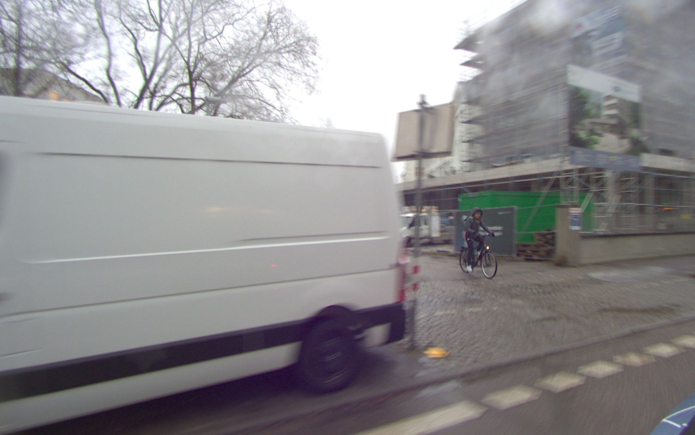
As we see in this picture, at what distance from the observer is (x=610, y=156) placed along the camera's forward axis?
1555 cm

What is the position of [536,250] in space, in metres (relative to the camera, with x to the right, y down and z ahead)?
(7.04, 1.17, 15.27)

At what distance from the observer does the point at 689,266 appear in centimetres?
1313

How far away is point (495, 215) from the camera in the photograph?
1637cm

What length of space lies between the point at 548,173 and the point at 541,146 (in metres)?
4.27

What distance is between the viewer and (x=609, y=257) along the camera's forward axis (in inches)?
569

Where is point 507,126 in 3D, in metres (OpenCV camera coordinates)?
(14.94, -8.15, 38.25)

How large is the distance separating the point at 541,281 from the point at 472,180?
29.0 meters

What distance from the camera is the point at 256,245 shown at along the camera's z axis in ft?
11.2

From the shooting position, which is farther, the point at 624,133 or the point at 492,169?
the point at 492,169

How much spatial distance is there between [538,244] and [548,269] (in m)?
3.21

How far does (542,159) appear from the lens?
3099cm

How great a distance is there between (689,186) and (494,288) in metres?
33.2

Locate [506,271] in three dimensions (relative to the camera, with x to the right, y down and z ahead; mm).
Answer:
(4595, 1491, 11838)

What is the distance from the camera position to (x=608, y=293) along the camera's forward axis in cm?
892

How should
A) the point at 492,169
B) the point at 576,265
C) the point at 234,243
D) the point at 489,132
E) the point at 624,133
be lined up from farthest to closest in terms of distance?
the point at 489,132, the point at 492,169, the point at 624,133, the point at 576,265, the point at 234,243

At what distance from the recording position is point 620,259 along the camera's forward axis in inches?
580

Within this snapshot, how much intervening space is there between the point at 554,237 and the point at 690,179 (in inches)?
976

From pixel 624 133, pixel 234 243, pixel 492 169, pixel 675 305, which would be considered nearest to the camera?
pixel 234 243

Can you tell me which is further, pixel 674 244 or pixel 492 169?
pixel 492 169

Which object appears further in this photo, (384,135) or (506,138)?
(506,138)

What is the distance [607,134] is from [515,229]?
4.92 m

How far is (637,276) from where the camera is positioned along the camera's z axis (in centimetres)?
1111
